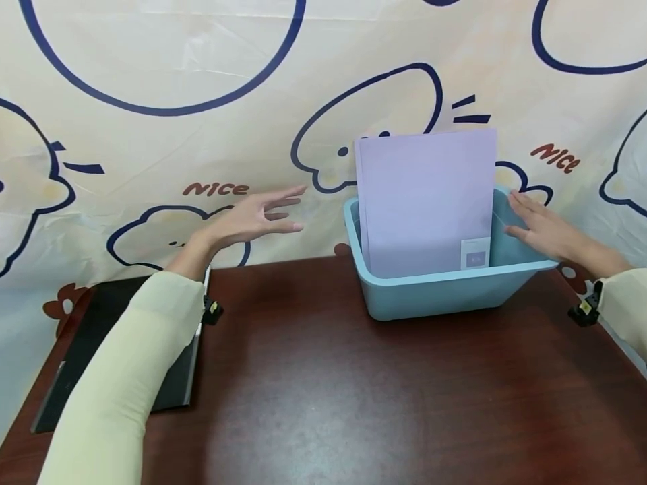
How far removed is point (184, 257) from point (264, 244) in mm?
285

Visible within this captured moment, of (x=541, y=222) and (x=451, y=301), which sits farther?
(x=451, y=301)

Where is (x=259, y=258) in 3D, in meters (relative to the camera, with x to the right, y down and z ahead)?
(-0.139, 0.039, 0.711)

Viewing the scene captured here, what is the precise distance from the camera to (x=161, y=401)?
0.490 meters

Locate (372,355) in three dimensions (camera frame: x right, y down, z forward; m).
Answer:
(0.085, 0.216, 0.552)

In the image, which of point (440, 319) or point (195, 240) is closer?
point (195, 240)

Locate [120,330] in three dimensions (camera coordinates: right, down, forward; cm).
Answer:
(-21.3, 10.3, 35.1)

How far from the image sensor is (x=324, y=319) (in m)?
0.609

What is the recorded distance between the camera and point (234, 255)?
0.707 m

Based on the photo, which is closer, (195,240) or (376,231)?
(195,240)

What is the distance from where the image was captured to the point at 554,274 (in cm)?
64.6

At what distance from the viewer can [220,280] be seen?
695 millimetres

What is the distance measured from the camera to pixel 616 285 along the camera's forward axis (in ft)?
1.242

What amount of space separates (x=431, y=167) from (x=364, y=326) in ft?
1.145

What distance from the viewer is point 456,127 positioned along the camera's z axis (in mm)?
564

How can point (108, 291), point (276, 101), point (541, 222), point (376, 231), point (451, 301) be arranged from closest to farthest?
point (276, 101) → point (541, 222) → point (451, 301) → point (376, 231) → point (108, 291)

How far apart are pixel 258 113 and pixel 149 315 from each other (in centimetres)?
30.4

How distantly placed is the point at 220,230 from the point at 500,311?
53.0 centimetres

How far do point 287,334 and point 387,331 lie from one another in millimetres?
182

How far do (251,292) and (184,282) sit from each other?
11.18 inches

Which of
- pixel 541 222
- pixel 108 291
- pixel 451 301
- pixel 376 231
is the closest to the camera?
pixel 541 222

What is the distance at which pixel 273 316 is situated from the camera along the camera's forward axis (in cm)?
61.7

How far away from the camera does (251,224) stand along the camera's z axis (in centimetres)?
45.0
